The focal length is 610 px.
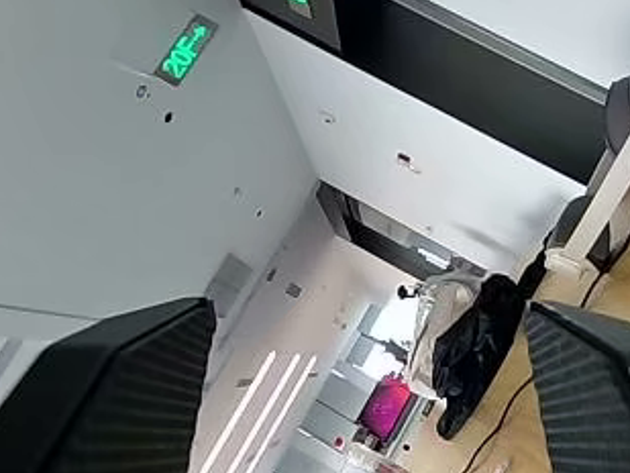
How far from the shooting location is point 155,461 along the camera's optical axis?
8.2cm

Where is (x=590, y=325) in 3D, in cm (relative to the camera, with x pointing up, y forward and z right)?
(-1.2, 7.9, 3.7)

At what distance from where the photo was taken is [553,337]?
0.087 m

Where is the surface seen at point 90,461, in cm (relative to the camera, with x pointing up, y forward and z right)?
(-2.4, 6.6, -2.3)

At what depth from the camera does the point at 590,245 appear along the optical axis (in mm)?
657

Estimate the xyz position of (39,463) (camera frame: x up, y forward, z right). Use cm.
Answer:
(-2.2, 6.1, -2.6)

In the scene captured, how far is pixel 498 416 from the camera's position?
83.4cm

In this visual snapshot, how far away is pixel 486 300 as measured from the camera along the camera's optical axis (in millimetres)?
1260

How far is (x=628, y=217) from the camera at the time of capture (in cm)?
69.6

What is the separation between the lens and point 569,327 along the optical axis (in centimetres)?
8.2

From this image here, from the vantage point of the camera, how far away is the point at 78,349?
75mm

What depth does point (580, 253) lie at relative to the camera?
2.181ft
